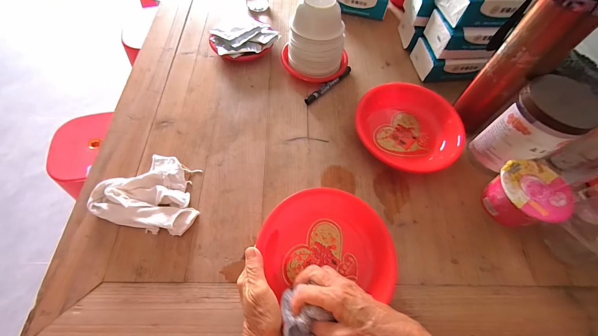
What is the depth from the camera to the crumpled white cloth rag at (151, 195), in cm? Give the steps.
Opposite edges: (88, 210), (199, 211)
True size across the view ≈ 17.8 cm
Size in pixels = √((199 - 88)² + (211 - 210)²) = 111 px
Focal length ≈ 260 px
Depth = focal length · true size / size in pixels = 260 · 17.8 / 111 = 41.7 cm
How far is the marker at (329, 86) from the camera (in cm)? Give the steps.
Opposite edges: (305, 103), (351, 68)
True size across the view ≈ 12.2 cm
Size in pixels = √((351 - 305)² + (103 - 68)²) = 58 px
Depth = focal length · true size / size in pixels = 260 · 12.2 / 58 = 54.7 cm
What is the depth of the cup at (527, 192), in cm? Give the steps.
Opposite edges: (481, 197), (574, 197)
True size across the view ≈ 14.7 cm
Size in pixels = 574 - 481 = 93 px
Depth = focal length · true size / size in pixels = 260 · 14.7 / 93 = 41.1 cm
